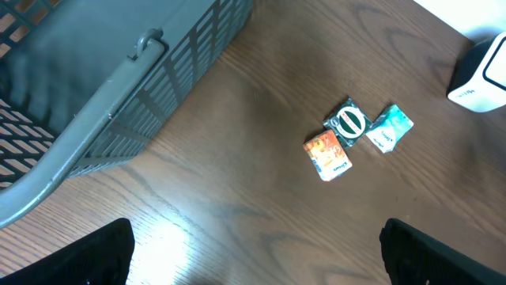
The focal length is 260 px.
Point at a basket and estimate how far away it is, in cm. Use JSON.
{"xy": [69, 86], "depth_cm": 40.6}
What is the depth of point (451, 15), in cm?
51.8
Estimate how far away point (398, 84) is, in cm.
50.2
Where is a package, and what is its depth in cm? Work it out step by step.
Pixel: (324, 150)
Edges: (316, 136), (339, 175)
Size in pixels = √((339 − 316)² + (175 − 136)²) = 45 px
Actual size ≈ 7.6 cm
Depth = focal length × actual size ÷ size in pixels = 260 × 7.6 ÷ 45 = 43.9 cm
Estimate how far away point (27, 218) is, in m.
0.38
